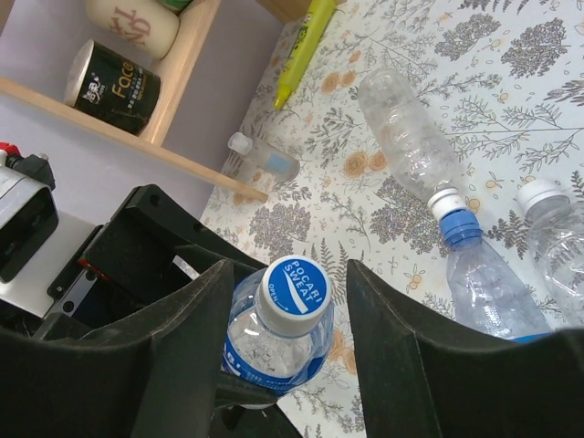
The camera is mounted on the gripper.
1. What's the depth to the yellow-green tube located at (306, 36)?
Roughly 0.634 meters
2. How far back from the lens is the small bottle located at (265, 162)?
Roughly 0.550 meters
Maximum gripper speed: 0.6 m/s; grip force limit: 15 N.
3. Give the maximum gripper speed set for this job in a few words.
0.6 m/s
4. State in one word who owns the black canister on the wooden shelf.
Unknown
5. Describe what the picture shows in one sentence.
A robot gripper is around a capped plastic bottle above a floral-patterned surface, with more clear bottles lying nearby and a wooden shelf holding containers to the left.
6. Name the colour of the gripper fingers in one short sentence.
The gripper fingers are black.
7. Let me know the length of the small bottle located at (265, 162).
Roughly 0.121 meters
